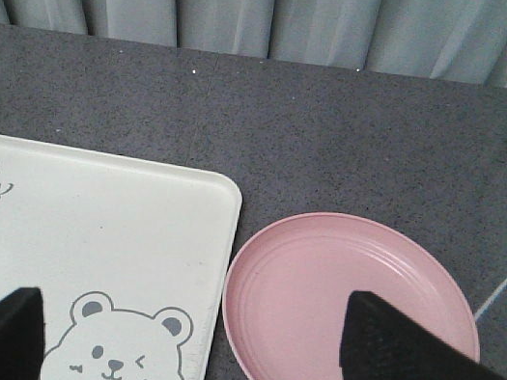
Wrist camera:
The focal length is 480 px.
**Question:** Horizontally in the photo, is the path from the tray seen at (x=122, y=239) to the pink plate seen at (x=295, y=273) to the right or to the left?
**Answer:** right

**Question:** Would advancing the gripper 20 cm along its pointing direction leave the fingertips short of the point level with the pink plate seen at (x=295, y=273)? (yes/no)
**Answer:** yes

**Question:** Picture the gripper moving 10 cm forward the way it points: would its fingertips end up past the tray seen at (x=122, y=239)? (yes/no)
**Answer:** no

